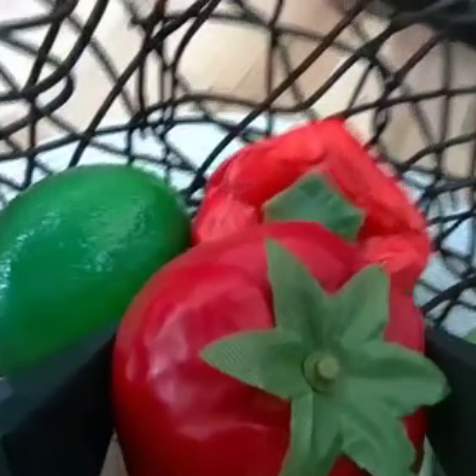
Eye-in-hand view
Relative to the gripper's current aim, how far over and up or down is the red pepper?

Right: 1.8 cm / up: 3.2 cm

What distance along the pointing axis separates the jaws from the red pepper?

4.9 cm

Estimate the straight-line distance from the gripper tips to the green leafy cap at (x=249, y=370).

3.7 cm

